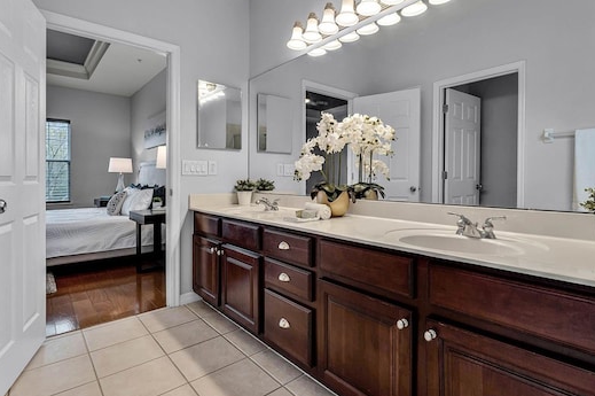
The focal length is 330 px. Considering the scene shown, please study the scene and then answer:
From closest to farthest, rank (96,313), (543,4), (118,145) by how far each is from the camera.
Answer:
(543,4) → (96,313) → (118,145)

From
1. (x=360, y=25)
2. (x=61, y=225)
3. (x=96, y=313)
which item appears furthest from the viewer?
(x=61, y=225)

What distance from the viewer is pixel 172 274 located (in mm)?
2736

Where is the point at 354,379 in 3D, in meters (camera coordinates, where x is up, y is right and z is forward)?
(-0.73, 0.24, 1.36)

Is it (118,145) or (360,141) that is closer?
(360,141)

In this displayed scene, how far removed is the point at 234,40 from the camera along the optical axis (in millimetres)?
2921

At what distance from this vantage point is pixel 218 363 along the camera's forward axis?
190 centimetres

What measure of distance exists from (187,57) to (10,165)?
58.2 inches

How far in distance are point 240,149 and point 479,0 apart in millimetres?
2103

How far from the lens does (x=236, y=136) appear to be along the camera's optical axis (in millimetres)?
2935

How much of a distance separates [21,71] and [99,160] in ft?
16.8

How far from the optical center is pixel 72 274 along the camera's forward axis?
3.67 meters

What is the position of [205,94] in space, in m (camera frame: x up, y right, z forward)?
(0.87, -0.76, 2.76)

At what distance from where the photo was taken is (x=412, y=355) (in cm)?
114

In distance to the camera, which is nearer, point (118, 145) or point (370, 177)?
point (370, 177)

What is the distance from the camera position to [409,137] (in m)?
1.80

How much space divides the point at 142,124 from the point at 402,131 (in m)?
5.42

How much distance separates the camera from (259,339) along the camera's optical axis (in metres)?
1.98

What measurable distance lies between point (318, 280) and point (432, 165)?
0.85 m

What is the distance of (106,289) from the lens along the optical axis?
3180 mm

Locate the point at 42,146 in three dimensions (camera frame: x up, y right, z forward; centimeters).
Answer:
(32, -152, 206)

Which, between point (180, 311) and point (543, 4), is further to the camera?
point (180, 311)

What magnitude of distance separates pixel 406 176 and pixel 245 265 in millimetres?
1085
